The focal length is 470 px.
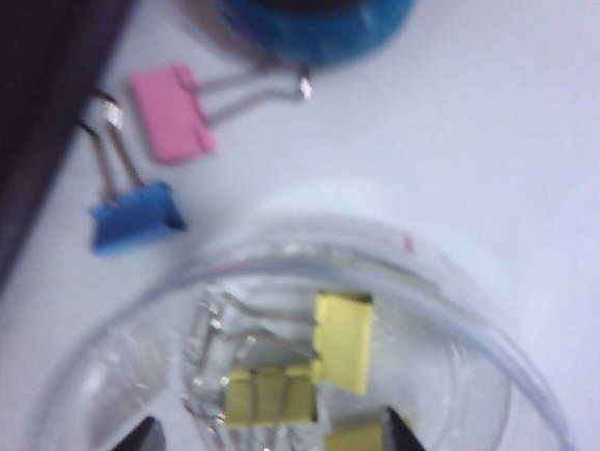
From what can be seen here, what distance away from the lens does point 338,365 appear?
12.6 cm

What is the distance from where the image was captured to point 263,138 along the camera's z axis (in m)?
0.133

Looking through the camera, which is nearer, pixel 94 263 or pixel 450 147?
pixel 450 147

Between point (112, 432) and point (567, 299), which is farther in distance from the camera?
point (112, 432)

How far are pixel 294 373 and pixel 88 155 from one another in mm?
90

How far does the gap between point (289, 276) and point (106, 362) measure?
0.218ft

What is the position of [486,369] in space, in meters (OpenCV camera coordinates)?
(0.050, 0.039, 0.126)

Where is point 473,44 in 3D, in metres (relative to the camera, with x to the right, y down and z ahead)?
(0.043, -0.045, 0.119)

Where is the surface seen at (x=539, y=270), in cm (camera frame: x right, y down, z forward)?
(6.2, 1.2, 12.2)

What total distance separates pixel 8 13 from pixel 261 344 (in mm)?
106

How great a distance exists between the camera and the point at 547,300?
122 mm

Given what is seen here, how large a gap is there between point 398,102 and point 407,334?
0.204 ft

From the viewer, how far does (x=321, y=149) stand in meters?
0.130

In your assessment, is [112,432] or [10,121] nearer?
[10,121]

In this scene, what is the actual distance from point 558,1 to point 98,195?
0.444ft

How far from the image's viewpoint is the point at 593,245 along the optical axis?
0.118 metres

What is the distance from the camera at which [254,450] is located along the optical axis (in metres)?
0.143

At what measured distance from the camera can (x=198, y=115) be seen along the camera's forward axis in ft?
0.445

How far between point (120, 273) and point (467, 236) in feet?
0.334

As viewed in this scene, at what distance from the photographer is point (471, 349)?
0.126 meters

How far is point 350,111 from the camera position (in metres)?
0.127
